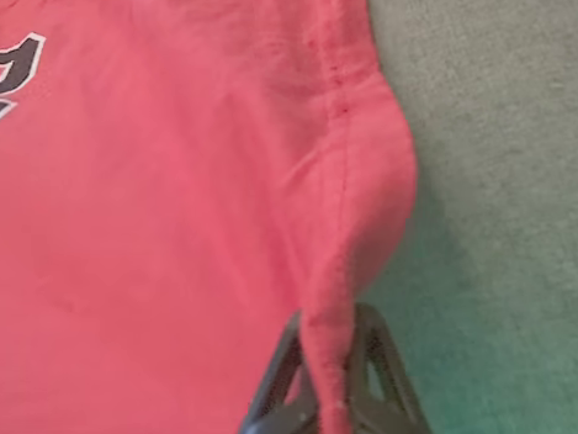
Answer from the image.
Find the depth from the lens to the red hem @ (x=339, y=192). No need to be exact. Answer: 14 cm.
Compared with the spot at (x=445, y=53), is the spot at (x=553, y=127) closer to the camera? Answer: Yep.
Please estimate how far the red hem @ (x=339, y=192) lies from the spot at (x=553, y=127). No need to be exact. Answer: 6 cm.
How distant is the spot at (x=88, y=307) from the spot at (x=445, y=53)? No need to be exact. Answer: 12 cm.
